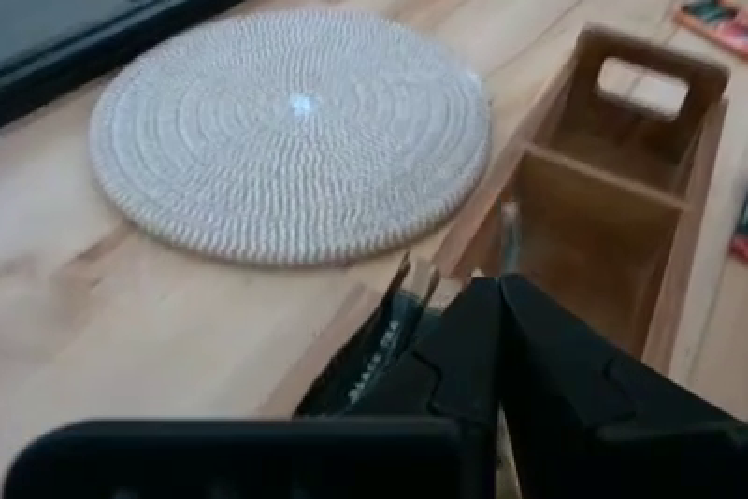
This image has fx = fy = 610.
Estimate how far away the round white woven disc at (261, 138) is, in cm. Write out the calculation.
Actual size ~ 18.8 cm
Opposite edges: (90, 138), (489, 138)
Apparent size = 489 - 90 = 399 px
Depth = focal length * actual size / apparent size = 610 * 18.8 / 399 = 28.7 cm
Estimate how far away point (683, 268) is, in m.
0.20
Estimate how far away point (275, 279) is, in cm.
24.3
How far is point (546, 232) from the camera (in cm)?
26.2
